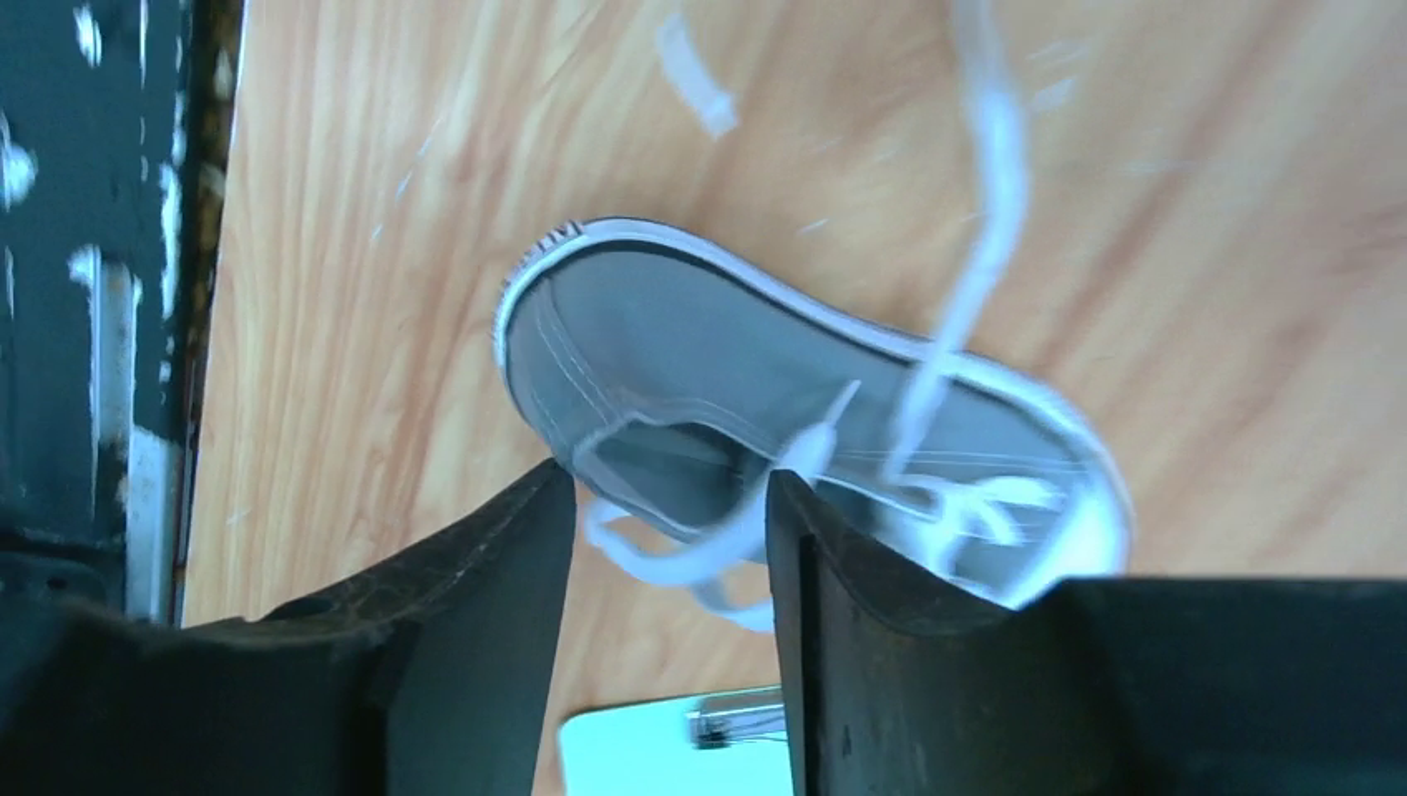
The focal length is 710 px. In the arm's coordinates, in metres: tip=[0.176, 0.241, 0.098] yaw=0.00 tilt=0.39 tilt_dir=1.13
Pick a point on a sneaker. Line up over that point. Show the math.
Sneaker: at (696, 382)
Going straight down, the gripper lands at: (640, 351)
Gap right in the picture ≈ 0.015 m
Gap up in the picture ≈ -0.010 m
Picture right, in the arm's axes = (cos(yaw), sin(yaw)) = (cos(0.00), sin(0.00)) = (1.000, 0.000)
Picture up, in the arm's axes = (-sin(yaw), cos(yaw)) = (0.000, 1.000)
Move = gap right × picture right + gap up × picture up = 0.015 × (1.000, 0.000) + (-0.010) × (0.000, 1.000) = (0.015, -0.010) m
Target = tip + move = (0.176, 0.241) + (0.015, -0.010) = (0.191, 0.231) m
Distance to move = √(0.015² + (-0.010)²) = 0.018 m
Lined up to begin with (within 0.02 m)? 0.018 < 0.02, so yes
